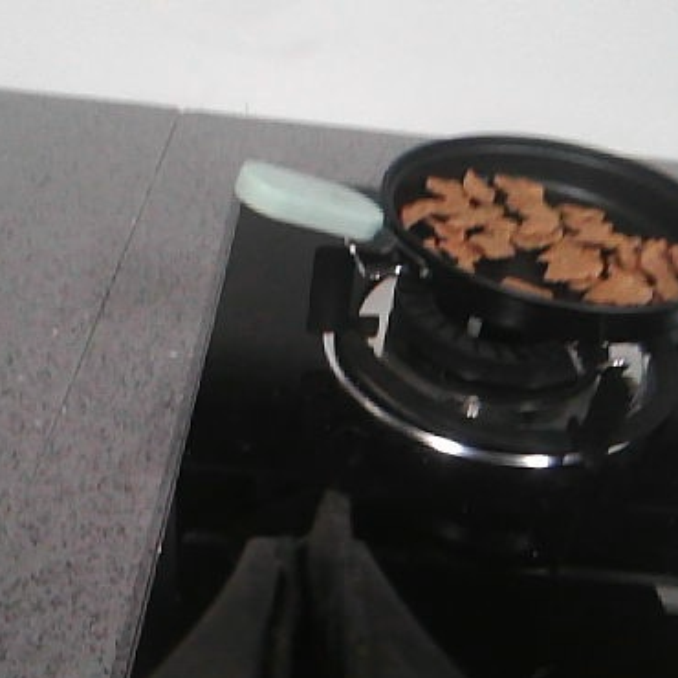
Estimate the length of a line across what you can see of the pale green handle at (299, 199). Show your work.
Physical span ≈ 6.5 cm
Edge pixels: (235, 181), (383, 223)
Apparent span = √((383 − 235)² + (223 − 181)²) = 154 px
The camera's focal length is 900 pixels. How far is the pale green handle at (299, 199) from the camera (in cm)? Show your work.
Depth = focal length × physical span / apparent span = 900 × 6.5 / 154 = 38.0 cm
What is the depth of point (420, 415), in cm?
41.6
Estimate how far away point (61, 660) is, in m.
0.323
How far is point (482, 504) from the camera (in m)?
0.394
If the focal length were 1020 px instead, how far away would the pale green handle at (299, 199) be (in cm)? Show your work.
Depth = focal length × physical span / apparent span = 1020 × 6.5 / 154 = 43.1 cm
